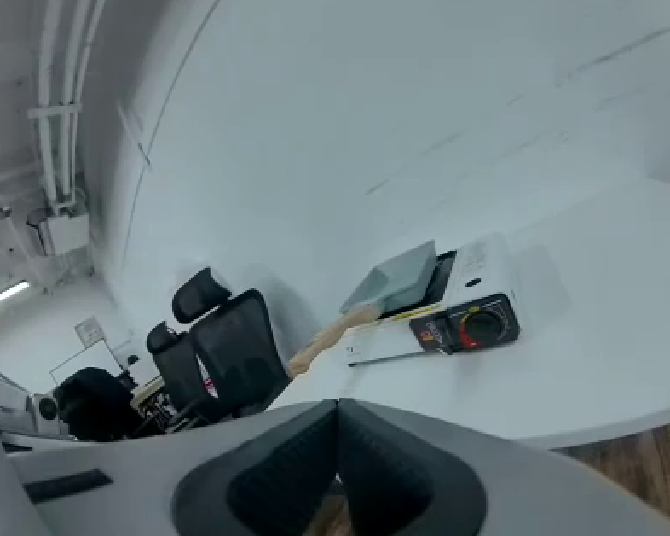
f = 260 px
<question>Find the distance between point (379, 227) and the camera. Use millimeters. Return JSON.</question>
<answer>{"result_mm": 862}</answer>
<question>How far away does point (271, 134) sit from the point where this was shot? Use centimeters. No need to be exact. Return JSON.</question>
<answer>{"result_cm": 93}</answer>
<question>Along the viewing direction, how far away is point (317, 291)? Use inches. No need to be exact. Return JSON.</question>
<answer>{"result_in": 44}</answer>
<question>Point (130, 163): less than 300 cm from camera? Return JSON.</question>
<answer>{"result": true}</answer>
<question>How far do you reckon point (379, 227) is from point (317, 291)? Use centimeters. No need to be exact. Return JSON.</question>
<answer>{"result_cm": 42}</answer>
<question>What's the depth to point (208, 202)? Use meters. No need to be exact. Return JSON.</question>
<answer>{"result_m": 1.26}</answer>
